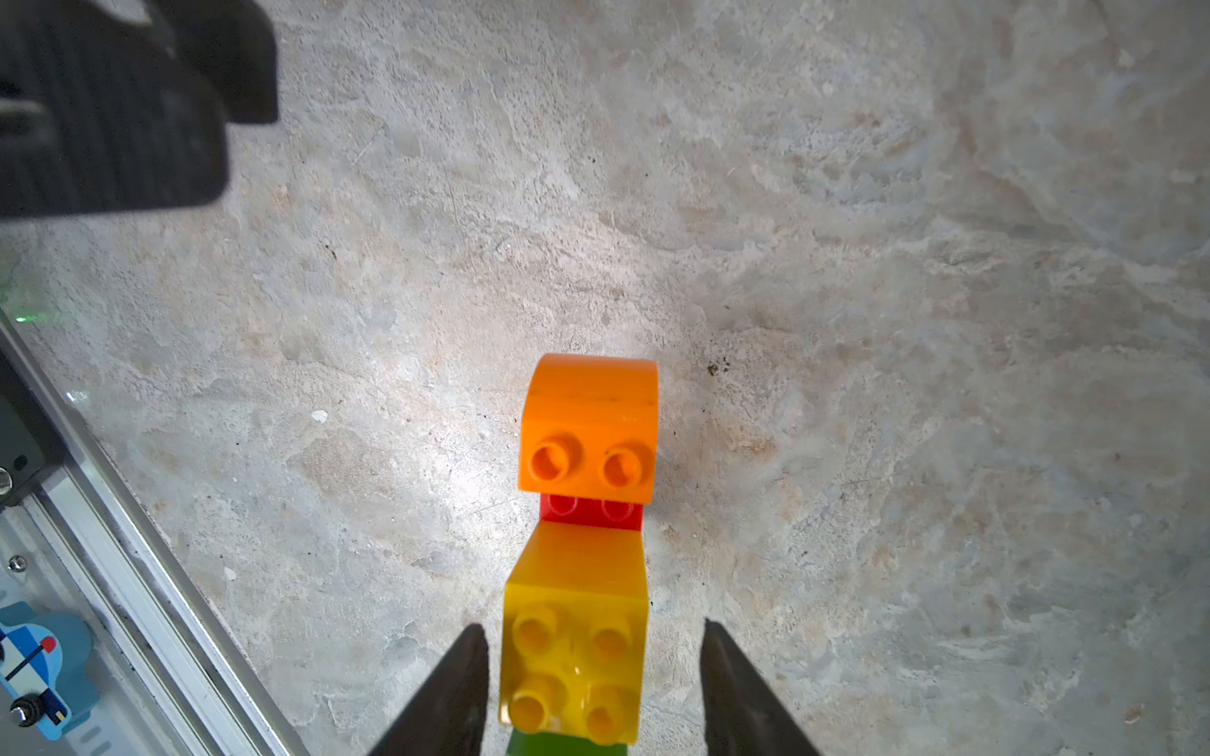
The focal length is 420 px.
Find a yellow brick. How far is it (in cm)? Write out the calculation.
Location: (573, 647)
Endpoints: (504, 626), (645, 639)
Size in the image = √((645 - 504)² + (639 - 626)²) = 142 px
Real size ≈ 3.2 cm
Depth = focal length · real size / size in the image = 420 · 3.2 / 142 = 9.5 cm
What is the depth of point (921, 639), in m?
0.221
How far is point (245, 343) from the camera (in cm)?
24.5
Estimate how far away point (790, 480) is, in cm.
22.1
